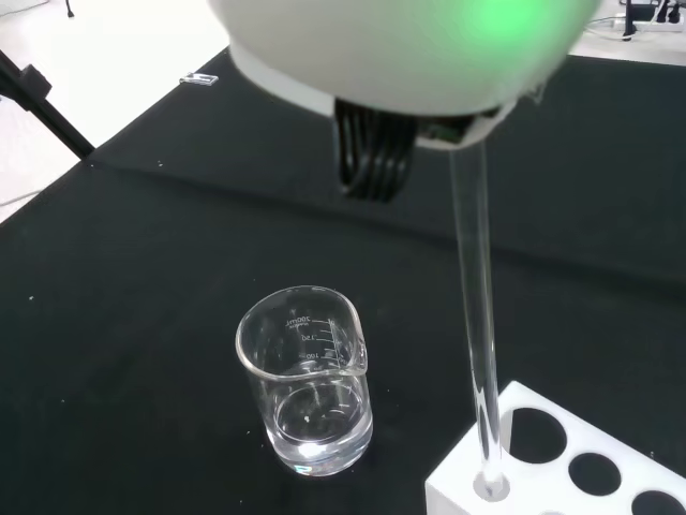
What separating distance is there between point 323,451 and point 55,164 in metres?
1.999

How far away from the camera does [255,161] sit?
65.4 centimetres

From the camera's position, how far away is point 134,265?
558 millimetres

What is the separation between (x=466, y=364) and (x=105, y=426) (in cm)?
24.5

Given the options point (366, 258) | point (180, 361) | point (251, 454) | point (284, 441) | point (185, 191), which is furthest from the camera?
point (185, 191)

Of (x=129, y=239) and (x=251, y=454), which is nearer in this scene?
(x=251, y=454)

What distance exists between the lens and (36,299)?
21.30 inches

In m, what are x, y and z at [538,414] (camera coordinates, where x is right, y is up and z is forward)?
(0.092, -0.075, 0.315)

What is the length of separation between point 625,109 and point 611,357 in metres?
0.313

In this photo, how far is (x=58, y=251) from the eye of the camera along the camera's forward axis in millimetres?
585

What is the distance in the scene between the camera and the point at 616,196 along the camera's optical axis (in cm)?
55.1

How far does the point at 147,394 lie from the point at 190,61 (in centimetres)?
228.0

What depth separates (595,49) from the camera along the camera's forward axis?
2.290m

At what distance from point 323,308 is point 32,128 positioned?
2.251m

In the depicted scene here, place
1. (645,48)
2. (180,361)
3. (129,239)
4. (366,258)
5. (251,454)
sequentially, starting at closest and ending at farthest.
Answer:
(251,454), (180,361), (366,258), (129,239), (645,48)

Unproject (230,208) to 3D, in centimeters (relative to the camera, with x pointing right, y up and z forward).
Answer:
(-10.6, 4.6, 60.1)

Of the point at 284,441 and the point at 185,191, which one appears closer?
the point at 284,441

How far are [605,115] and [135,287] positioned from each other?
18.30 inches

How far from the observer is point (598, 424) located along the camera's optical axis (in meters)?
0.399

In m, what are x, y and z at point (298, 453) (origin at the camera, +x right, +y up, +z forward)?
(-0.028, -0.113, 0.382)

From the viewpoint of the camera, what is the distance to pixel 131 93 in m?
2.382

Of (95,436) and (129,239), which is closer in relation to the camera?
(95,436)

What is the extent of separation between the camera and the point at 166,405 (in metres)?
0.447
